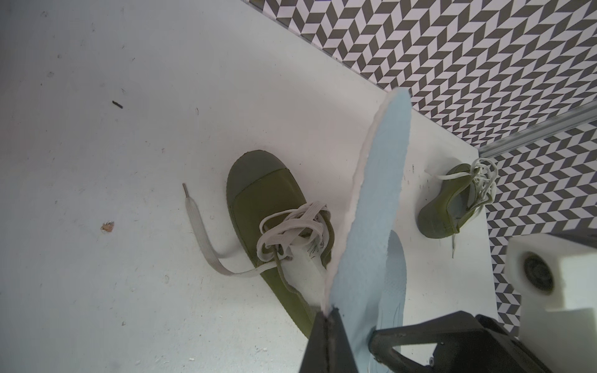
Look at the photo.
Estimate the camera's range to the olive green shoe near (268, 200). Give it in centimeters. Around 26.2cm
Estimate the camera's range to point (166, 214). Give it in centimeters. Around 24.9cm
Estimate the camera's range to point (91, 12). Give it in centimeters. Around 26.0cm
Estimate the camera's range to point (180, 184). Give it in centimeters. Around 26.2cm
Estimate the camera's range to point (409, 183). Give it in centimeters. Around 49.7cm
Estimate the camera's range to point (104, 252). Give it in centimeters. Around 21.7cm
